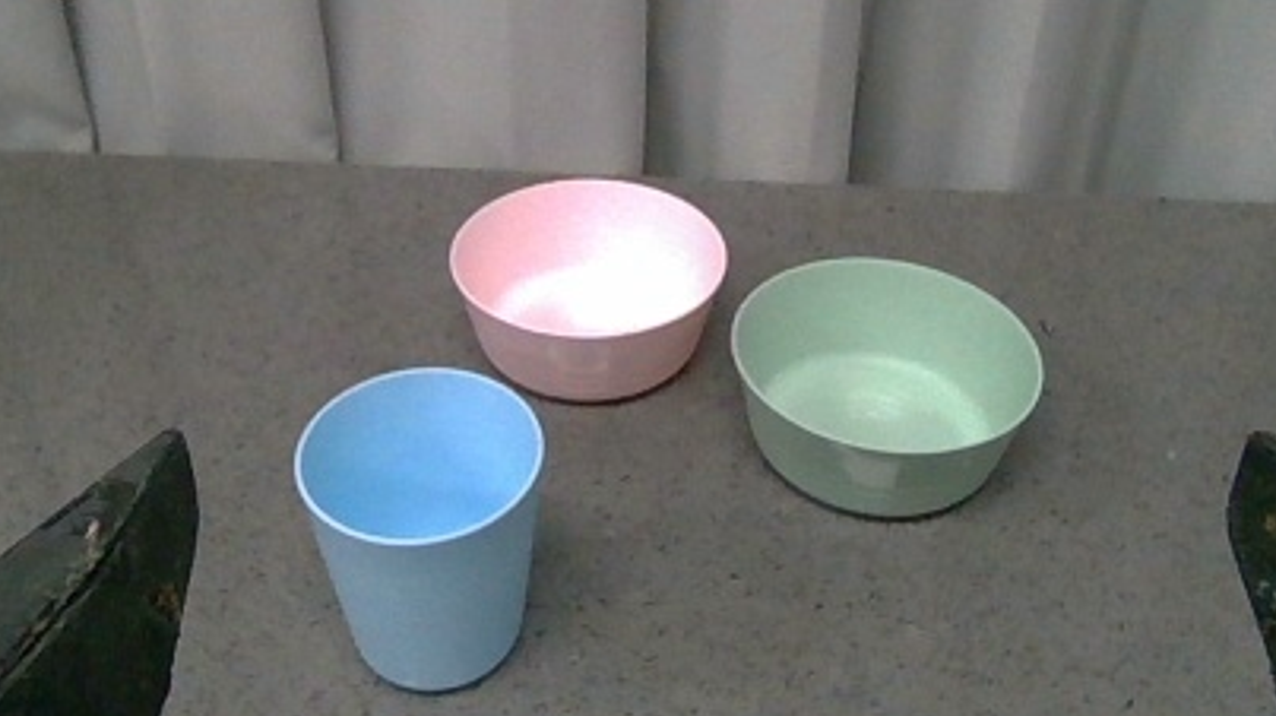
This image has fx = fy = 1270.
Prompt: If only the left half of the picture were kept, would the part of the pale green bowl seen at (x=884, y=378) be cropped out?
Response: yes

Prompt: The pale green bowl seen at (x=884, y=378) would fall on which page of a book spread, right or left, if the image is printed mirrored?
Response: left

